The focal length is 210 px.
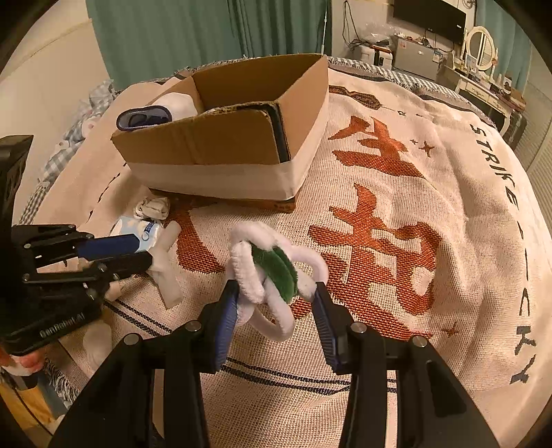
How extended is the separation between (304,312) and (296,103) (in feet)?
0.531

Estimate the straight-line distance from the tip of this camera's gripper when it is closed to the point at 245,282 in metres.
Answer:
0.031

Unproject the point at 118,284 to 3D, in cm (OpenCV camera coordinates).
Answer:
(-17.6, 6.0, 18.4)

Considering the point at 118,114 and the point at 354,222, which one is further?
the point at 118,114

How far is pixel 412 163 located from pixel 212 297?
28.2 centimetres

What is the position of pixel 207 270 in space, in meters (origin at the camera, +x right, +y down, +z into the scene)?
(-0.064, 0.037, 0.190)

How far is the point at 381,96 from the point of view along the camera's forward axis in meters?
0.349

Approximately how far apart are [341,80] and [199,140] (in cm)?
42.2

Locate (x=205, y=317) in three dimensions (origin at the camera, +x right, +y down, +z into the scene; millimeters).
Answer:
(-30, 37, 81)

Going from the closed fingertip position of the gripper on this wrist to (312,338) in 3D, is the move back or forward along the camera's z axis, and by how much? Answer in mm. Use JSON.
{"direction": "forward", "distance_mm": 23}

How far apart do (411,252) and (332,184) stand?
110 millimetres

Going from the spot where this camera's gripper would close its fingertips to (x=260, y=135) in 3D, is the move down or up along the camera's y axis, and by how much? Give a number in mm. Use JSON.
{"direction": "up", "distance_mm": 101}

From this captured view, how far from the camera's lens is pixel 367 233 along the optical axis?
0.199 metres

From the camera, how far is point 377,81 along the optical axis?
0.386 m

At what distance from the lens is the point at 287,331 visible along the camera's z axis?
4.62 inches

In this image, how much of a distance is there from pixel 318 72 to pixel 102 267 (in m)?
0.256

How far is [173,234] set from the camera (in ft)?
0.697

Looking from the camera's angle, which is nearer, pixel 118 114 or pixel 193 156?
pixel 193 156

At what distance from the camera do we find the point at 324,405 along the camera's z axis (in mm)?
125

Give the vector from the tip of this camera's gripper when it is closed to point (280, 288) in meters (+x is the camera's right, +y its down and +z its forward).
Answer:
(0.001, -0.007, -0.020)

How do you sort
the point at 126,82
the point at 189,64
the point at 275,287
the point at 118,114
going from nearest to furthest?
the point at 275,287 < the point at 118,114 < the point at 126,82 < the point at 189,64

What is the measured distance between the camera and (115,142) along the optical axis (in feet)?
0.590

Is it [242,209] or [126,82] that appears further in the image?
[126,82]

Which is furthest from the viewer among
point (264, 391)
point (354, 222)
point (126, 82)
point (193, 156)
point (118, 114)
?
point (126, 82)

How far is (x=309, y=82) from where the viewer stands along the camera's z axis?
15.2 centimetres

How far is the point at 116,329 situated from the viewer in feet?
0.537

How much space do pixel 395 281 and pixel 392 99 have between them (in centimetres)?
40.5
